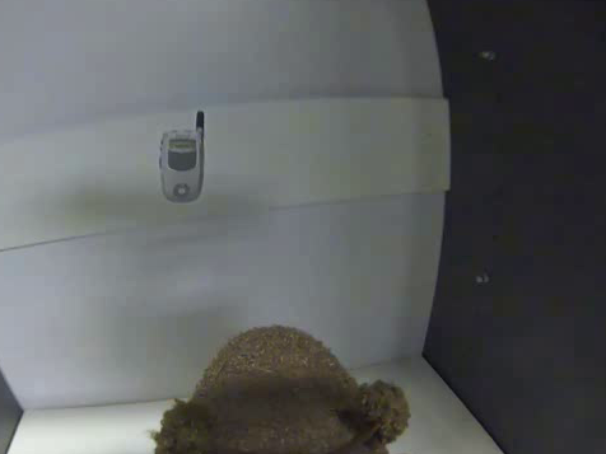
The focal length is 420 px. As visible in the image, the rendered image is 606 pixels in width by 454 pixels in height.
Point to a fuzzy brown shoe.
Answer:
(283,444)

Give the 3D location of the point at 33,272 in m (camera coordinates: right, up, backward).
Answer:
(-0.166, -0.029, -0.219)

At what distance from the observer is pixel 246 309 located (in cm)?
27.1

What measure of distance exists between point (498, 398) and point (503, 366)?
0.027 meters

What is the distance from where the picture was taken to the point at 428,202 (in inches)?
11.15

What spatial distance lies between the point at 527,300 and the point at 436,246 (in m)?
0.093

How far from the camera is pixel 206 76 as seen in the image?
0.714 feet

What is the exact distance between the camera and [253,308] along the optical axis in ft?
0.892

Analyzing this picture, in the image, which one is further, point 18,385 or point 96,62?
point 18,385

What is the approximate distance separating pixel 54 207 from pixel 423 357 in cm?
30.6

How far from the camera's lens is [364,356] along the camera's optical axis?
31.7cm

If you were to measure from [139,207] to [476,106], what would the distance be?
0.218 metres

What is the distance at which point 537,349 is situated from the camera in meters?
0.206

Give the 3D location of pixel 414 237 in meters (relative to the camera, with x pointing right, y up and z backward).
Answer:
(0.079, -0.006, -0.289)

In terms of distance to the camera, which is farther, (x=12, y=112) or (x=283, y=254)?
(x=283, y=254)

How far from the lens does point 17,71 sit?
0.182m

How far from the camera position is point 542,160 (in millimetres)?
196
